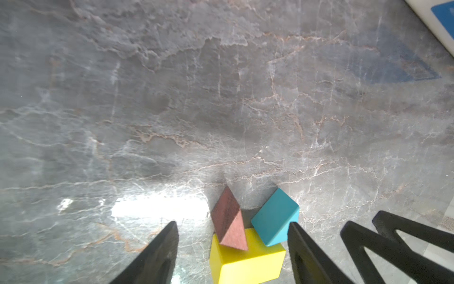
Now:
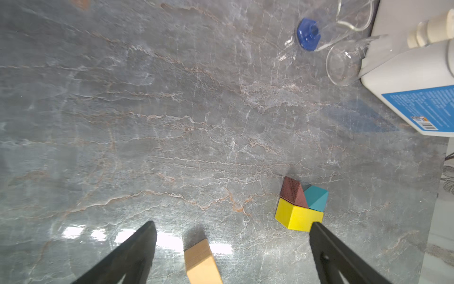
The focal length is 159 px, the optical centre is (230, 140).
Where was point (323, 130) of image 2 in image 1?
[305, 92]
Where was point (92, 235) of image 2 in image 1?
out of view
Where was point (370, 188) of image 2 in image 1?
[380, 173]
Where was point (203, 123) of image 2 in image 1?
out of view
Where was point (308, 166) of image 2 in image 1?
[275, 158]
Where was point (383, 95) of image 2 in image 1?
[433, 9]
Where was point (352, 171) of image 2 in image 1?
[354, 154]
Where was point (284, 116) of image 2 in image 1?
[215, 71]
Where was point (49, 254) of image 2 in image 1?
out of view
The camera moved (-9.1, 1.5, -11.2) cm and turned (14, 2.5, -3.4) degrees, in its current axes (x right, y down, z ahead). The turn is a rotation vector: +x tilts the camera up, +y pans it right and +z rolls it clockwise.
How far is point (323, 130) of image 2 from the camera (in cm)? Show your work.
In image 1: (305, 92)
Lens distortion: small
With the camera's turn undone = (305, 92) rotated by (-14, -2.5, 3.4) degrees = (295, 137)
Disparity in x = 295 - 323 = -28 px
Pixels from centre = 295 - 230 = 65 px
Depth = (focal length * move right - pixels from centre * move ahead) / disparity = (159 * (-9.1) - 65 * (-11.2)) / (-28) = (-1446.9 - (-728)) / (-28) = -718.9 / (-28) = 25.7 cm
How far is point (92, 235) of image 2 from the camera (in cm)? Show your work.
In image 1: out of view, so can't triangulate
Depth ≈ 15.1 cm
